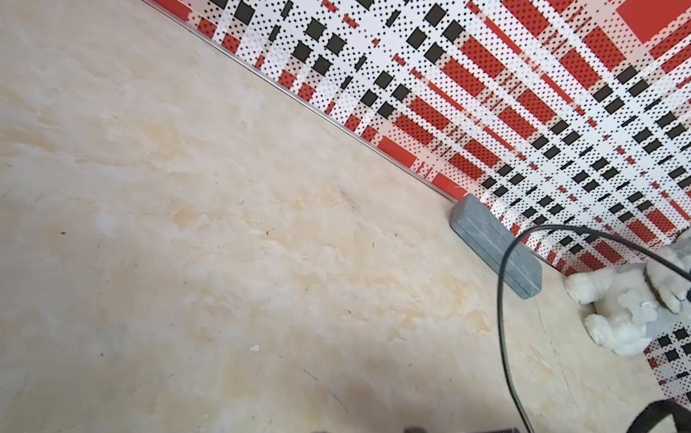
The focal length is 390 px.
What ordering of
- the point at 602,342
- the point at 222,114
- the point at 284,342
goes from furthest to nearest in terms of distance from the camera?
the point at 602,342 → the point at 222,114 → the point at 284,342

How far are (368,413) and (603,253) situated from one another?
0.666 m

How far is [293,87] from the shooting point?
56.5 centimetres

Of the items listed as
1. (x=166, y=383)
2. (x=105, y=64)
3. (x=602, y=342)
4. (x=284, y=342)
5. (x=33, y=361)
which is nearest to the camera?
(x=33, y=361)

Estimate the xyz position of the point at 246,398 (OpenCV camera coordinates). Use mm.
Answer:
(-67, 117, 273)

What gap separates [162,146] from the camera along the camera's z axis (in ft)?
1.158

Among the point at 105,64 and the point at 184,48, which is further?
the point at 184,48

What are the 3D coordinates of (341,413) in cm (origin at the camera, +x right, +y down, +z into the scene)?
(-0.2, 14.4, 30.7)

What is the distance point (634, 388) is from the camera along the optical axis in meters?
0.637

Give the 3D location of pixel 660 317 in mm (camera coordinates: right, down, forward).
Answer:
(496, 149, 593)

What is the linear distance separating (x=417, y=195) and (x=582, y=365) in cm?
34.9

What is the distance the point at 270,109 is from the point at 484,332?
0.360 metres

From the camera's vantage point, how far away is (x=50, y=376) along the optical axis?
8.71 inches

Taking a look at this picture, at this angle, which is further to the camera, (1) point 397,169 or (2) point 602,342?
(2) point 602,342

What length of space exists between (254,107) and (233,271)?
0.208 m

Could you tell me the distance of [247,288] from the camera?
32.2 cm

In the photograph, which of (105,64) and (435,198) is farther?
(435,198)

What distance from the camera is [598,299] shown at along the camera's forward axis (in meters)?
0.676

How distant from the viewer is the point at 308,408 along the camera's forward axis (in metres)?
0.293

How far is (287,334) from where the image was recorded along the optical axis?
318 mm

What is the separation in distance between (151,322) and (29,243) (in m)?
0.084

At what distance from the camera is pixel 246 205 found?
370 millimetres

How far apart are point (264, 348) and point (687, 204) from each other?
2.513ft
